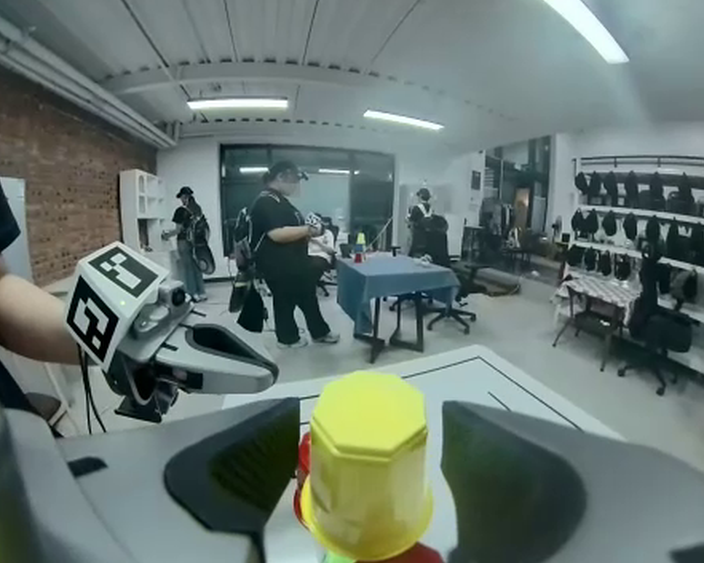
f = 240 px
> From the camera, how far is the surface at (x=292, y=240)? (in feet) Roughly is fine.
Its depth is about 6 ft.
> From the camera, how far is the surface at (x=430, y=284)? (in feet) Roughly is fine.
It's roughly 5 ft from the lens.
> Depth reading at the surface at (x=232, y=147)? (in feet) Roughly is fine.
Around 13 ft.
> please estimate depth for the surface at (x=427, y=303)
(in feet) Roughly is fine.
Roughly 10 ft.
